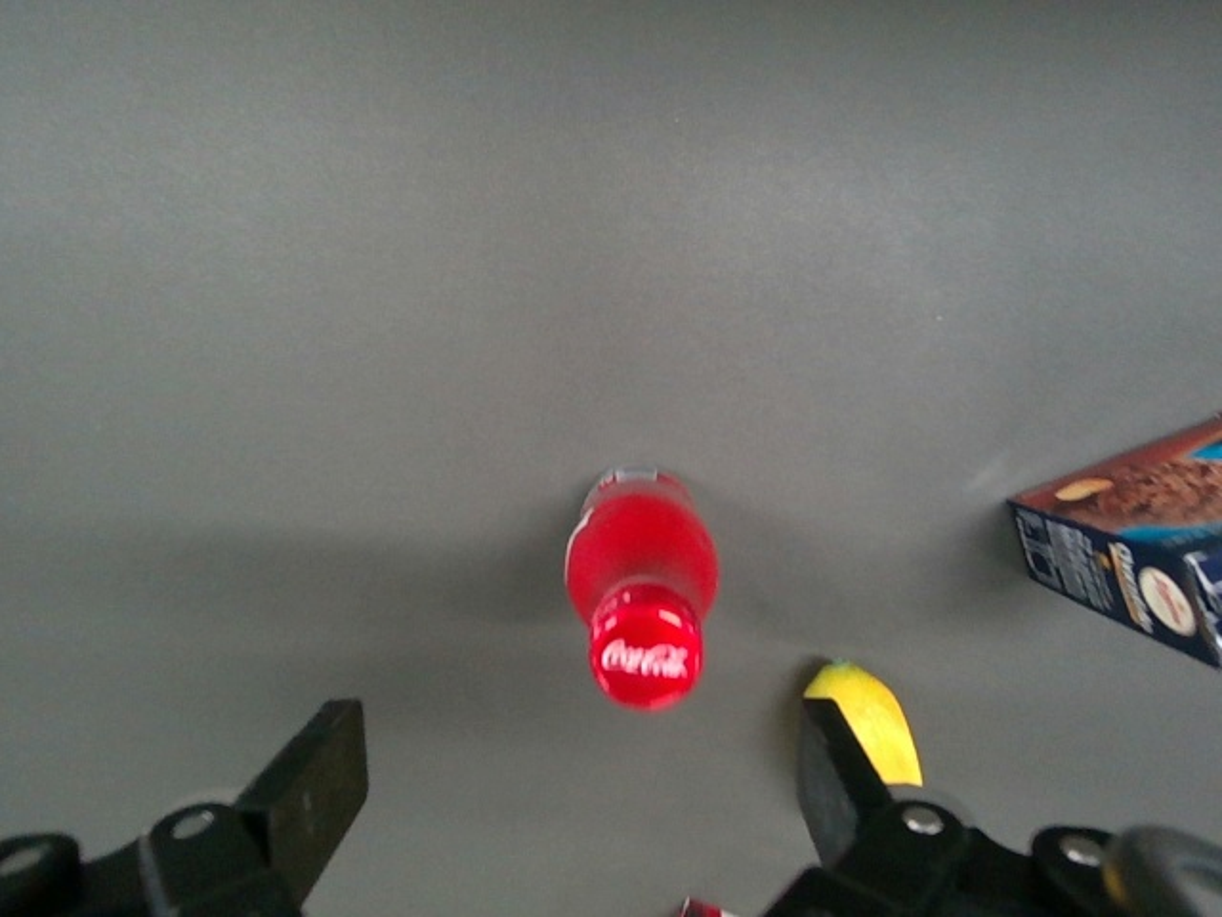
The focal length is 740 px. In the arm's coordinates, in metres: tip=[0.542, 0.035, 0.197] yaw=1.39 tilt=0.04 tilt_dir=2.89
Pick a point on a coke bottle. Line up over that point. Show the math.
Coke bottle: pixel (642, 577)
Going straight down, the gripper lands at: (579, 673)
Error right in the image ~ 0.016 m
Error up in the image ~ 0.018 m
Image right, in the arm's axes = (cos(yaw), sin(yaw)) = (cos(1.39), sin(1.39)) = (0.180, 0.984)
Image up, in the arm's axes = (-sin(yaw), cos(yaw)) = (-0.984, 0.180)
Move = error right * image right + error up * image up = 0.016 * (0.180, 0.984) + 0.018 * (-0.984, 0.180) = (-0.015, 0.019) m
New position = tip + move = (0.542, 0.035) + (-0.015, 0.019) = (0.527, 0.054) m
Length of the move = sqrt((-0.015)**2 + 0.019**2) = 0.024 m
Lined up already (within 0.02 m)? 0.024 >= 0.02, so no
